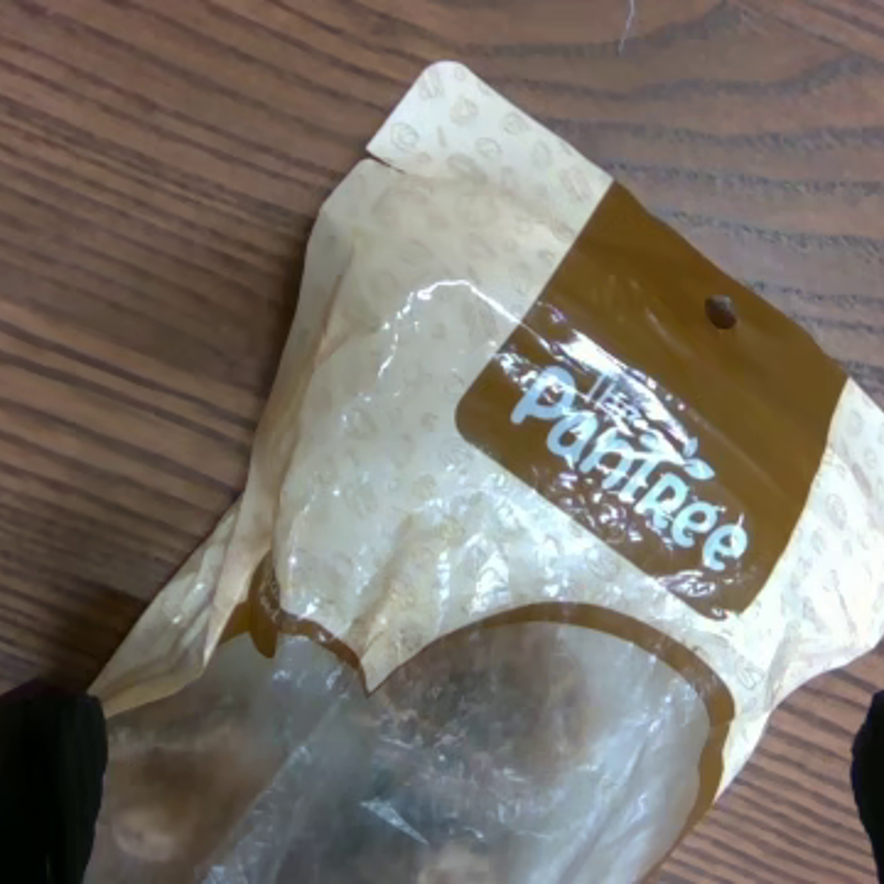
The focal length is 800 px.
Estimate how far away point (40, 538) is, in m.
0.171
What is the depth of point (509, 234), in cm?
15.1
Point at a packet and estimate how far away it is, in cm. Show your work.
Location: (585, 519)
Endpoints: (253, 455), (712, 799)
Size in the image = √((712 − 253)² + (799 − 455)²) = 574 px
Real size ≈ 12.0 cm
Depth = focal length × real size ÷ size in the image = 800 × 12.0 ÷ 574 = 16.7 cm
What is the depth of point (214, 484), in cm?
17.3
